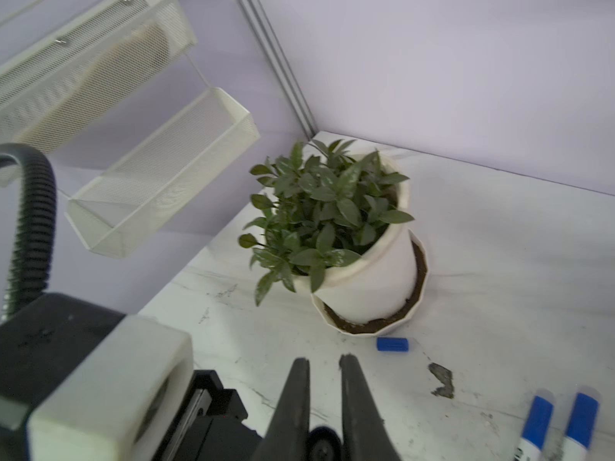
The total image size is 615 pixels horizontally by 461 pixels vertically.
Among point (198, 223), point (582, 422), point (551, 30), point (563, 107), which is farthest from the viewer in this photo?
point (198, 223)

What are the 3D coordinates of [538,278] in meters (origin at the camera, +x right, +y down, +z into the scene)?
(0.246, 0.048, 0.260)

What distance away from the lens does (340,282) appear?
220mm

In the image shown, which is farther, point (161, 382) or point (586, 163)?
point (586, 163)

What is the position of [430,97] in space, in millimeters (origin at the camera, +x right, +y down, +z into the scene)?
(185, -186, 370)

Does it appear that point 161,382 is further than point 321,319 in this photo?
No

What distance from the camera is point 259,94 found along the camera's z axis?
612 millimetres

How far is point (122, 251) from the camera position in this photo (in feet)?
1.501

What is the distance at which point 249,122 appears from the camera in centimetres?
46.8

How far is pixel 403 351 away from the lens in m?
0.283

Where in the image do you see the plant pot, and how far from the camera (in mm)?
(374, 279), 245 mm

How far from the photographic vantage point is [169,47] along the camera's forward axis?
396mm

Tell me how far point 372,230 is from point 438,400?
0.177 meters

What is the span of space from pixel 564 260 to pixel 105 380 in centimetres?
37.3

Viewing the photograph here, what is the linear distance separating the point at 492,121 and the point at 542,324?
0.775 feet

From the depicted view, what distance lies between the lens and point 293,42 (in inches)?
21.01

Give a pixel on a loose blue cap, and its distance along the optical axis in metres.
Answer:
[392,344], 0.288 metres

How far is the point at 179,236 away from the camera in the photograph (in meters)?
0.636

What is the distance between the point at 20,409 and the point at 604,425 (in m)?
0.336
